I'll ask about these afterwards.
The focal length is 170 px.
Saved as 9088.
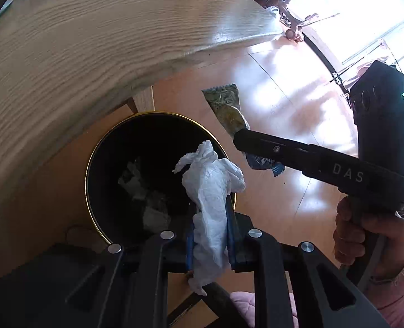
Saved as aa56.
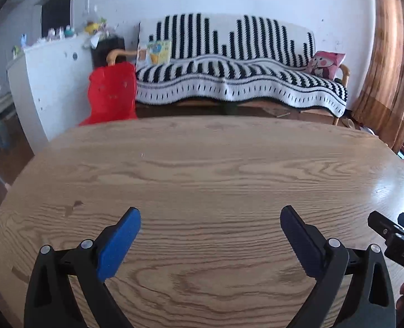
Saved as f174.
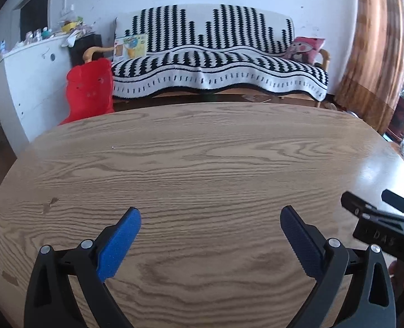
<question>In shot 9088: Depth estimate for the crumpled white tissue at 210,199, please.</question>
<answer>roughly 10.0 centimeters</answer>
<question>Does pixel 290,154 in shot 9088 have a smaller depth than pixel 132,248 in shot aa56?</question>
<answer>yes</answer>
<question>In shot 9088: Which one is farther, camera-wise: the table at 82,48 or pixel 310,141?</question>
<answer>pixel 310,141</answer>
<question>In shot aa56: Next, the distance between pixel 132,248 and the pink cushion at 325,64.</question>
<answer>roughly 146.0 centimeters</answer>
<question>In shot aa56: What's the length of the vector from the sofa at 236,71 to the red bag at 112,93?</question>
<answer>roughly 72.7 centimeters</answer>
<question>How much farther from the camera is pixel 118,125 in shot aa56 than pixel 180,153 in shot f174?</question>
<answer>13.1 centimeters</answer>
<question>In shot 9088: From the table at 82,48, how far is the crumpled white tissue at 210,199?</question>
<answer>roughly 11.1 centimeters</answer>
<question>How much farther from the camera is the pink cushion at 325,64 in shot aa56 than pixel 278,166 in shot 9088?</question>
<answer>72.4 centimeters</answer>
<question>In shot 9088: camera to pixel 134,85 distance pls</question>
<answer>roughly 6.6 centimeters</answer>
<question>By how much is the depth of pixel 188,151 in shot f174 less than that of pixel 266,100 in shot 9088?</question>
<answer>61.3 centimeters</answer>
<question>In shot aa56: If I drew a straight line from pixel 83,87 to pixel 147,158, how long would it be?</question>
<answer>roughly 142.5 centimeters</answer>
